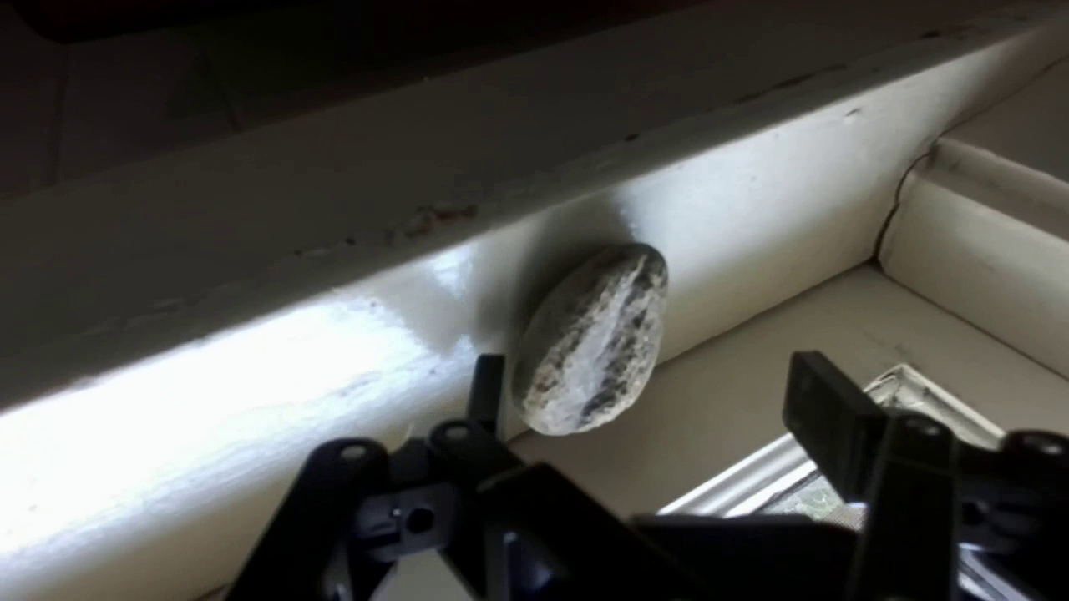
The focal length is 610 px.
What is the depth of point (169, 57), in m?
0.390
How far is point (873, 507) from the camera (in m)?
0.089
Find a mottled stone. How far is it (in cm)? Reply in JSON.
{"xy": [595, 328], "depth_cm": 14.6}
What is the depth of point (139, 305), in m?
0.131
